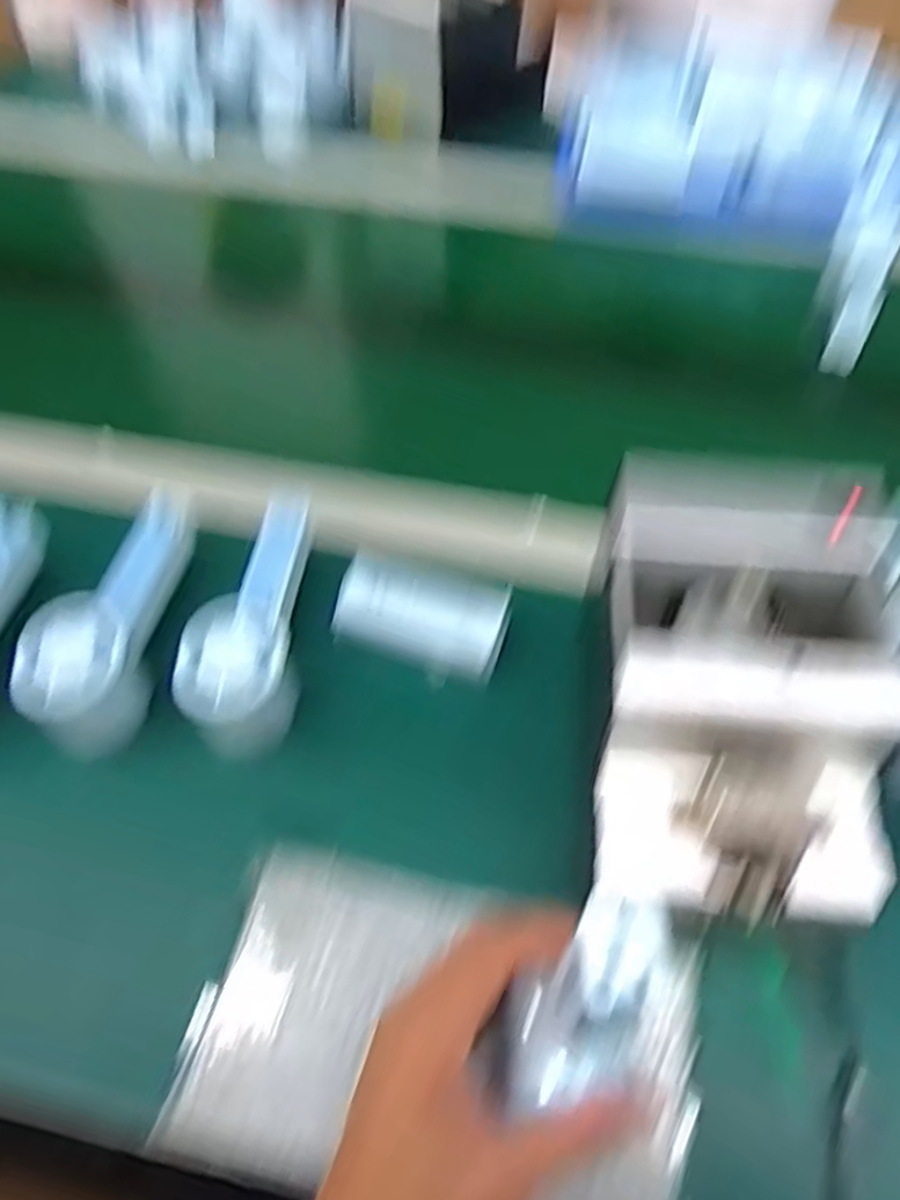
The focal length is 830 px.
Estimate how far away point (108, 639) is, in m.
0.463
